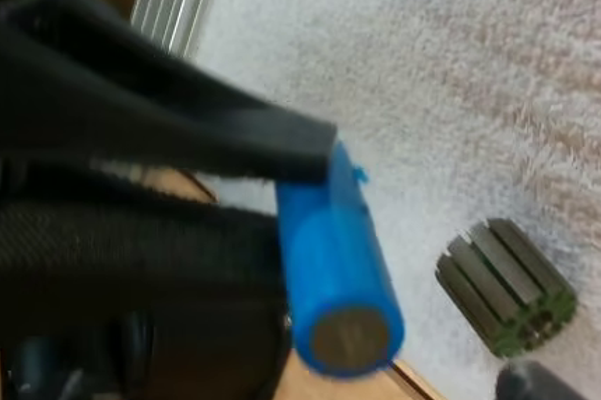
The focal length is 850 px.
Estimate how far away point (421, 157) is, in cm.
41.6
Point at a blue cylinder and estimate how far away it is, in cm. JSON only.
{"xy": [343, 302], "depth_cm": 13.9}
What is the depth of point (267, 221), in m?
0.19
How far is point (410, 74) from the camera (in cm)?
42.9
